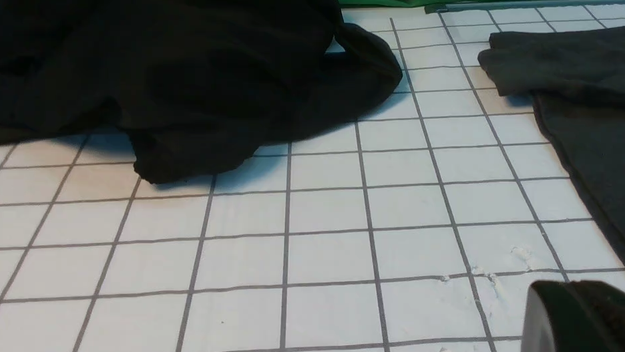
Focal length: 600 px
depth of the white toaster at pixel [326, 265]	not in the image
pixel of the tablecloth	[318, 252]
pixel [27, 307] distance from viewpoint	311 mm
